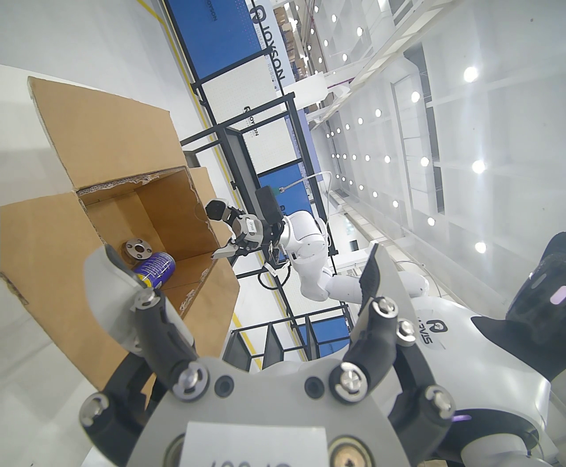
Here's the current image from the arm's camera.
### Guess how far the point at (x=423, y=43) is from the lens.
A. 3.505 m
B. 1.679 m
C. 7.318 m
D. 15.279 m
A. 3.505 m

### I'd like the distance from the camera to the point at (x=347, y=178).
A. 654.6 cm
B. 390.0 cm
A. 654.6 cm

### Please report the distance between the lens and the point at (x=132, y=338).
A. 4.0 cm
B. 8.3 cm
B. 8.3 cm

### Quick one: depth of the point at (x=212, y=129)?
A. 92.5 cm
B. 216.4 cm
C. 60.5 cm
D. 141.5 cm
A. 92.5 cm

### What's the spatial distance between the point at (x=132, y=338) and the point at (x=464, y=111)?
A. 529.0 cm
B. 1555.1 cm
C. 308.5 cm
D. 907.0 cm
A. 529.0 cm

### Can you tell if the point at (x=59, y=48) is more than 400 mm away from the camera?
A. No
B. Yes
B. Yes

